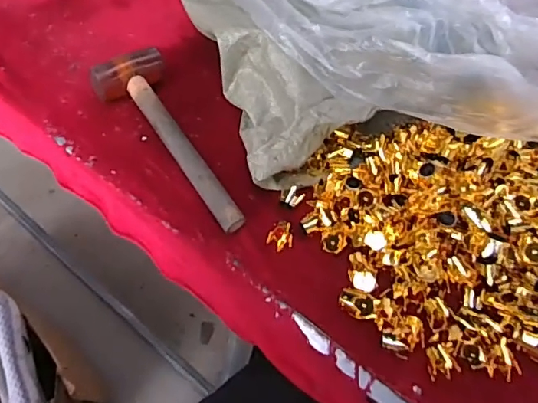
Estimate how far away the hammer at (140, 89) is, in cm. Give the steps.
Edge pixels: (135, 50), (229, 234)
Actual size across the line of sight ≈ 27.1 cm
Size in the image = √((229 − 135)² + (234 − 50)²) = 207 px
Focal length ≈ 480 px
Distance from the camera = focal length × actual size / size in the image = 480 × 27.1 / 207 = 62.8 cm
